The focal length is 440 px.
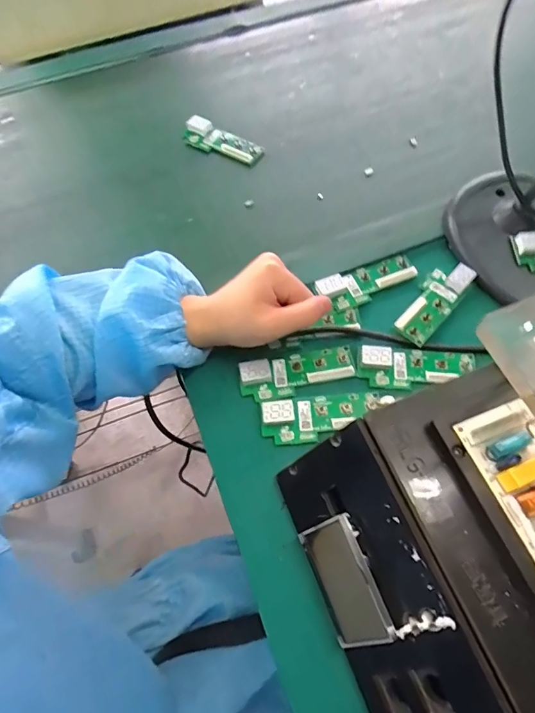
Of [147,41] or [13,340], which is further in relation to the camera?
[147,41]

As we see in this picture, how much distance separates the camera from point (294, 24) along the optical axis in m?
0.64

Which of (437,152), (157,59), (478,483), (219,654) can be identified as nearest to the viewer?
(478,483)

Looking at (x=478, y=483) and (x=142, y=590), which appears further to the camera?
(x=142, y=590)

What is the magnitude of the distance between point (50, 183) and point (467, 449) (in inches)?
19.55

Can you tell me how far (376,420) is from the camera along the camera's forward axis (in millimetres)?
275

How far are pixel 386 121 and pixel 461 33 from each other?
228mm

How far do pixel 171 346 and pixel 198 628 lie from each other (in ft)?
0.86

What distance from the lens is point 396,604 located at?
25.7 centimetres

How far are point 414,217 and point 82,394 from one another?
1.199 feet

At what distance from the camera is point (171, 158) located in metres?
0.51

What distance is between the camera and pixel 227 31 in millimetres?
638

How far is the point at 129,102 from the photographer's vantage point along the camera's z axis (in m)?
0.53

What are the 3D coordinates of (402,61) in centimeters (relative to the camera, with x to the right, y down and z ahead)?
(18.0, -39.3, 58.0)

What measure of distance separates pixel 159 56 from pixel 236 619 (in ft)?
2.27

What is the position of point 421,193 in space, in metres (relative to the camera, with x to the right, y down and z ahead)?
(0.166, -0.176, 0.471)

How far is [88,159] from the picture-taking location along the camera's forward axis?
1.619 feet

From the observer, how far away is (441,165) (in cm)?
48.9

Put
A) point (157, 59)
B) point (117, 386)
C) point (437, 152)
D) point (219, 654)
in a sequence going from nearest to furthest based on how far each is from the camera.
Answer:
point (117, 386) → point (219, 654) → point (437, 152) → point (157, 59)

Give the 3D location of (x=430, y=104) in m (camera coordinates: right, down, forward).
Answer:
(0.202, -0.313, 0.542)

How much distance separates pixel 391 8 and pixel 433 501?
729 millimetres

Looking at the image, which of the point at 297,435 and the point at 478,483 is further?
the point at 297,435

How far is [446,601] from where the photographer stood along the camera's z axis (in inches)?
9.16
